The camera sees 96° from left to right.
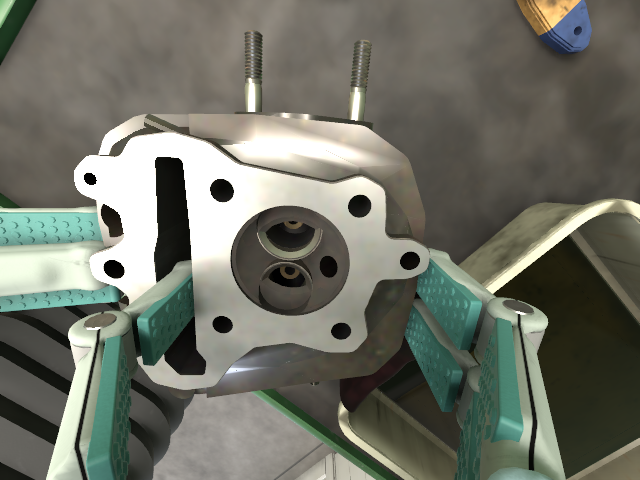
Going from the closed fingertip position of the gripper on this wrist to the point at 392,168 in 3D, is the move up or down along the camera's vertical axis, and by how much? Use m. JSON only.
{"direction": "up", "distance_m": 0.052}

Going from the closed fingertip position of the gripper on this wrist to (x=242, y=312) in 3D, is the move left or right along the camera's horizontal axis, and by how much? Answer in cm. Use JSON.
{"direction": "left", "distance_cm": 2.8}

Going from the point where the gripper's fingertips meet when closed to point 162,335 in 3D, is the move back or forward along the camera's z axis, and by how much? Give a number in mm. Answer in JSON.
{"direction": "back", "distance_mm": 31}

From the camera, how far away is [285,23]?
7.48 inches

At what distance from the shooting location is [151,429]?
0.375 m

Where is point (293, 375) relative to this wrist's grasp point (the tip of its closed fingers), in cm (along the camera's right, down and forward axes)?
(-0.8, 4.2, 1.4)

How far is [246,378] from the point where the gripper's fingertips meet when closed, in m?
0.056

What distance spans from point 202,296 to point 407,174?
96mm

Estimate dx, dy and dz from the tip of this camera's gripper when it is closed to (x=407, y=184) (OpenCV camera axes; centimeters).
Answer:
(3.9, -4.6, -1.5)

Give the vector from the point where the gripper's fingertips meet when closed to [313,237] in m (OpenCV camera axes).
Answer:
(0.002, -0.026, -0.008)

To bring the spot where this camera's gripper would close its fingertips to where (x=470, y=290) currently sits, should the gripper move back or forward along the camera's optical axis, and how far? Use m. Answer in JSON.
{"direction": "back", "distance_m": 0.033}

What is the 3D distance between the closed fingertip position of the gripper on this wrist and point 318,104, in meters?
0.144

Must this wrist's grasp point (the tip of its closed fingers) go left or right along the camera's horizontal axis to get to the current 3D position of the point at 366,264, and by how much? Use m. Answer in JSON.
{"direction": "right", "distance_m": 0.023}

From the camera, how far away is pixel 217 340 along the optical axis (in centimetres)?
12.5

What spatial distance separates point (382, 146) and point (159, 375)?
5.45 inches

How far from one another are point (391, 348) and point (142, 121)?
14.2 cm

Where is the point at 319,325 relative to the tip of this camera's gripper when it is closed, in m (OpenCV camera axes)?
(0.005, 0.012, -0.006)

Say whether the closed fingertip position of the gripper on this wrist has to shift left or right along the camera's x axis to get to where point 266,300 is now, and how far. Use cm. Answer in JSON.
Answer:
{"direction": "left", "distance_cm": 1.9}

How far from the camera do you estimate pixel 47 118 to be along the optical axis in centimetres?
20.6

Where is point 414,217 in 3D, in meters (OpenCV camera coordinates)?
(0.038, -0.009, 0.117)
